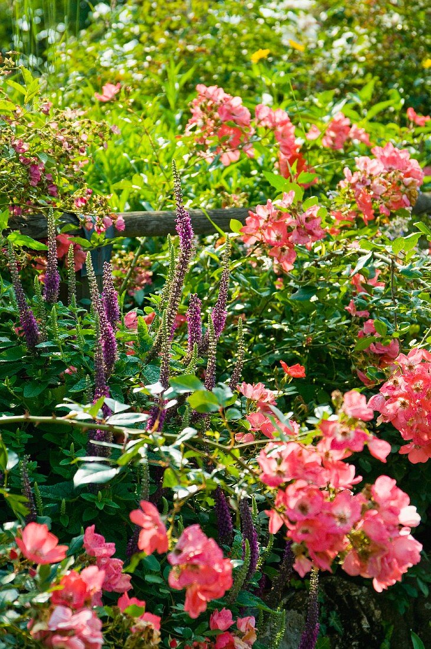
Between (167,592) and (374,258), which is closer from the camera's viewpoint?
(167,592)

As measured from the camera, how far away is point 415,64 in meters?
5.26

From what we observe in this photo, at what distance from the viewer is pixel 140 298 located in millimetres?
2496

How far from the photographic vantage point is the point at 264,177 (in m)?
3.36

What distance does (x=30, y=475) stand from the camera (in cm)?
144

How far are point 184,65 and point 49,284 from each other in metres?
3.58

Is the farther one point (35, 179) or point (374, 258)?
point (374, 258)

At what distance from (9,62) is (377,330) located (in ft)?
4.34

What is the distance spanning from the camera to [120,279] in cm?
264

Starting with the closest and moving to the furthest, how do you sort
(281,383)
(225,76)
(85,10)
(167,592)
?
(167,592)
(281,383)
(225,76)
(85,10)

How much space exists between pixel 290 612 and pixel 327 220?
1333 millimetres

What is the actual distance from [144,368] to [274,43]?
162 inches

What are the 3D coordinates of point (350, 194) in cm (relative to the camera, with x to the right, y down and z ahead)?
(49, -47, 257)

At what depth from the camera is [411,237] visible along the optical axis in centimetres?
201

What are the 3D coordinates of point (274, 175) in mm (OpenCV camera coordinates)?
(170, -433, 2080)

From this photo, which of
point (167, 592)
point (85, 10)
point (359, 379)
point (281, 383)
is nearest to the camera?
point (167, 592)

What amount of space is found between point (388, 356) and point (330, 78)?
3.35 meters

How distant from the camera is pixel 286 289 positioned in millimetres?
2432

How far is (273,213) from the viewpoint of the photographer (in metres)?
2.11

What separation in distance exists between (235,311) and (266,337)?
15 centimetres

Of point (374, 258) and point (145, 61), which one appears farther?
point (145, 61)

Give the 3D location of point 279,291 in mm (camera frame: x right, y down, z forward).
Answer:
(213, -109, 2389)

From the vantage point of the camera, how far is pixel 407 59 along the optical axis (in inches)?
206
